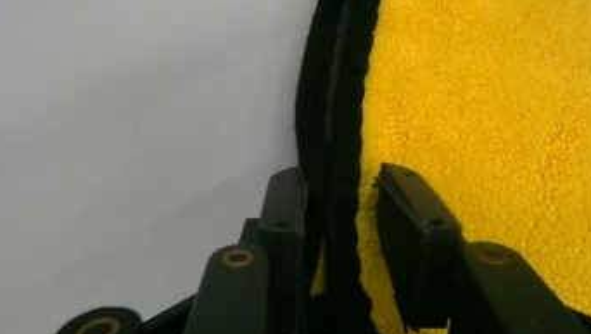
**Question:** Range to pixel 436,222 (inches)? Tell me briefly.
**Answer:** In camera coordinates, pixel 436,222 has a depth of 2.9 in.

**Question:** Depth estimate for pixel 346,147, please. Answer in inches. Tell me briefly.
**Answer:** In camera coordinates, pixel 346,147 has a depth of 4.4 in.

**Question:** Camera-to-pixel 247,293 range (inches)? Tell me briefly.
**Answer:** The camera sees pixel 247,293 at a depth of 2.4 in.

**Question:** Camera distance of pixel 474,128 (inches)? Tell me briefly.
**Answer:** The depth of pixel 474,128 is 5.2 in.

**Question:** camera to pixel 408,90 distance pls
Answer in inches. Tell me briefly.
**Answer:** The depth of pixel 408,90 is 5.4 in.

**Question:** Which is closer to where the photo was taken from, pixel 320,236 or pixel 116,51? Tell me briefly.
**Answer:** Looking at pixel 320,236 and pixel 116,51, the camera sits closer to pixel 320,236.

